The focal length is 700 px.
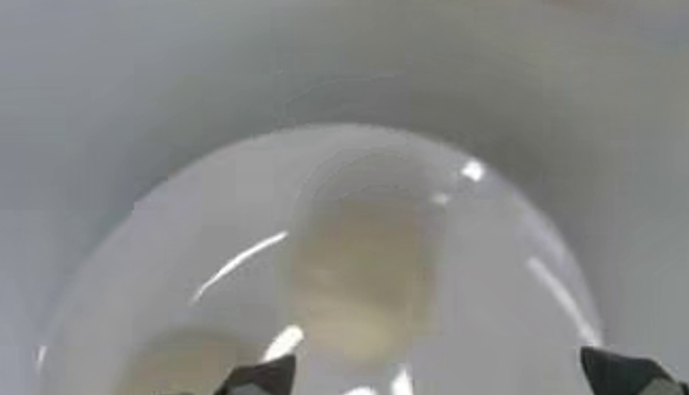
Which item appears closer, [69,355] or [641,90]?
[69,355]

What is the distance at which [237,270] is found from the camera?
0.381 meters

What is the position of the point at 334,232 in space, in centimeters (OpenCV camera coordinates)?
(-0.4, 1.9, 38.8)

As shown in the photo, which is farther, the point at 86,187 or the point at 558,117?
the point at 558,117

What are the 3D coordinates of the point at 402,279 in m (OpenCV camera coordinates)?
(0.034, 0.046, 0.397)

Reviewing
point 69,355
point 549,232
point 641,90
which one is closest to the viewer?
point 69,355

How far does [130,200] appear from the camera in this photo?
37.7cm

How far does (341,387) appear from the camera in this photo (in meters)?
0.396

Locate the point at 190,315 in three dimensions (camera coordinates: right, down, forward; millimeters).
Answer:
(-80, 62, 378)

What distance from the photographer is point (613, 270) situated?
0.427 metres

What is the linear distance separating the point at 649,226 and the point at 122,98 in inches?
12.66

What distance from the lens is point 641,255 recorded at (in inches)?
16.96

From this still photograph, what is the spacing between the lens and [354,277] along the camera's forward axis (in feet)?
1.289

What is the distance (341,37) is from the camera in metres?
0.393

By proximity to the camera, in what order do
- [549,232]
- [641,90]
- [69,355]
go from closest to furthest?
1. [69,355]
2. [549,232]
3. [641,90]

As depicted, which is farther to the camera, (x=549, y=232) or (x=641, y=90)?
(x=641, y=90)

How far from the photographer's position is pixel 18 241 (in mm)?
369

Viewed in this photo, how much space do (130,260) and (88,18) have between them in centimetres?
12.6

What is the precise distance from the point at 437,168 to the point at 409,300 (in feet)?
0.257

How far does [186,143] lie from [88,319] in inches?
3.99

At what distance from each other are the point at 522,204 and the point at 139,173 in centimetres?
20.6

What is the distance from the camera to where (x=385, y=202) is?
38.6cm

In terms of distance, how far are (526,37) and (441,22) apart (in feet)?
0.177
